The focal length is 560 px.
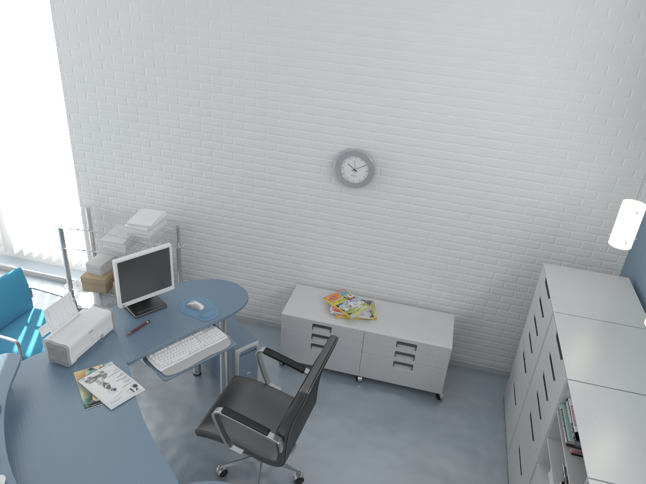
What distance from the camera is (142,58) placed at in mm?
3939

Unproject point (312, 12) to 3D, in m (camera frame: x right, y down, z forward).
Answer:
(-0.07, -1.45, 3.53)

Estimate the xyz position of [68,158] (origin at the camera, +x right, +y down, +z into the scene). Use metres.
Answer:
(-2.07, -0.68, 4.54)

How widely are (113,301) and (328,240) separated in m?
1.91

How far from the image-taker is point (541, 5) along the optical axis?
3.21 meters

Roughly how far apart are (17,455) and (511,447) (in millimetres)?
2811

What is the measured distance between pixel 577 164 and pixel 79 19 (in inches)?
138

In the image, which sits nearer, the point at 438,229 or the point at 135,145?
the point at 438,229

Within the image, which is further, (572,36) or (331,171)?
(331,171)

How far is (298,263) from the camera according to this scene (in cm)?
440

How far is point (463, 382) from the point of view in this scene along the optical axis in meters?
4.27

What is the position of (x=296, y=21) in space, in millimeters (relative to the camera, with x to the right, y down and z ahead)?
(-167, -1412, 3573)

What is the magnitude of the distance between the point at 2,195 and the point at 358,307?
10.7ft

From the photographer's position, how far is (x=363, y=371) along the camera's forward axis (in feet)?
13.6

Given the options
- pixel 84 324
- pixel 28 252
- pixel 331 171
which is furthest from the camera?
pixel 28 252

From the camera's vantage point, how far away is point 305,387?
2747 mm

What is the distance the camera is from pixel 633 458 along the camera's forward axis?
7.35ft

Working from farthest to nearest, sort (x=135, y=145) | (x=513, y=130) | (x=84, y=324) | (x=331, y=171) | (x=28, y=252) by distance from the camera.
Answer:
1. (x=28, y=252)
2. (x=135, y=145)
3. (x=331, y=171)
4. (x=513, y=130)
5. (x=84, y=324)

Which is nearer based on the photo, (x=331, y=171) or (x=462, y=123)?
(x=462, y=123)

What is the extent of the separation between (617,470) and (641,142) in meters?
2.09

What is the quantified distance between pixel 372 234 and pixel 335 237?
0.28 meters

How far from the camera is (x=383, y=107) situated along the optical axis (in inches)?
145

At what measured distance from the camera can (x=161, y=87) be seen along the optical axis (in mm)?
4007
